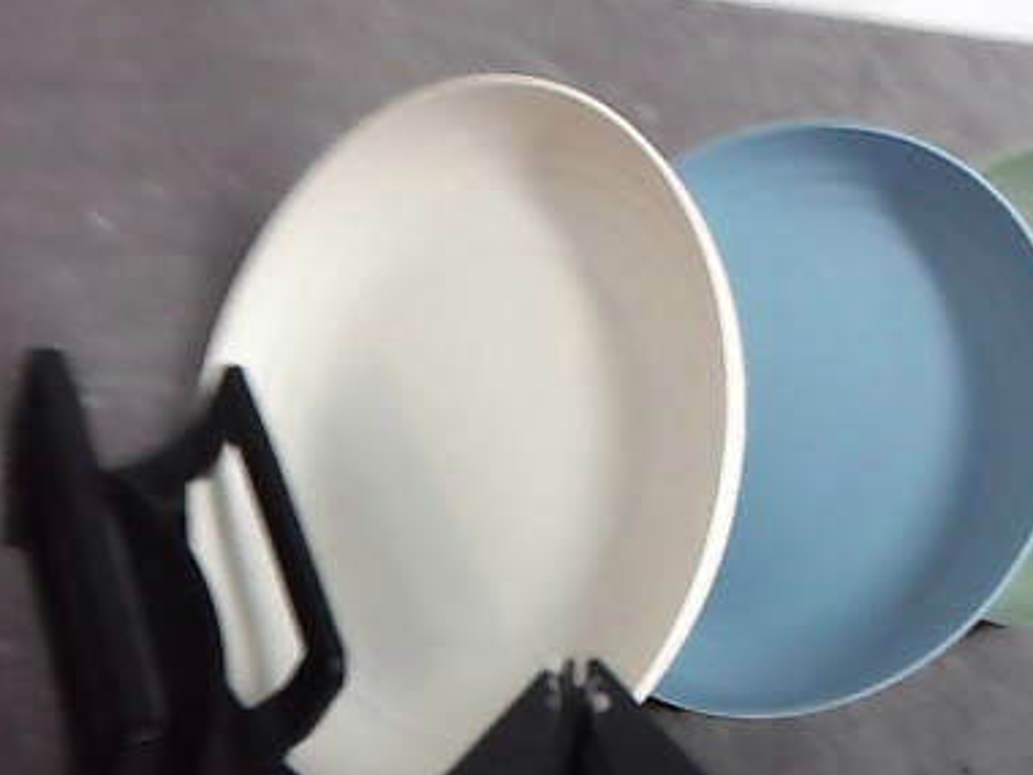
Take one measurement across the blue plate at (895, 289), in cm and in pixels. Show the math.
Actual size: about 18.4 cm
Opposite edges: (859, 694), (879, 131)
Apparent size = sqrt((879 - 859)^2 + (694 - 131)^2) = 563 px
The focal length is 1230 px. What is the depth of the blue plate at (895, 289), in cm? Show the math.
Distance from the camera = focal length * actual size / apparent size = 1230 * 18.4 / 563 = 40.2 cm
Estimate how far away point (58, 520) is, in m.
0.320
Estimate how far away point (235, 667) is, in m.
0.365
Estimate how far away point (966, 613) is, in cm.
35.9
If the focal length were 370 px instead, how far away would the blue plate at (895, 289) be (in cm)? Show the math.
Distance from the camera = focal length * actual size / apparent size = 370 * 18.4 / 563 = 12.1 cm
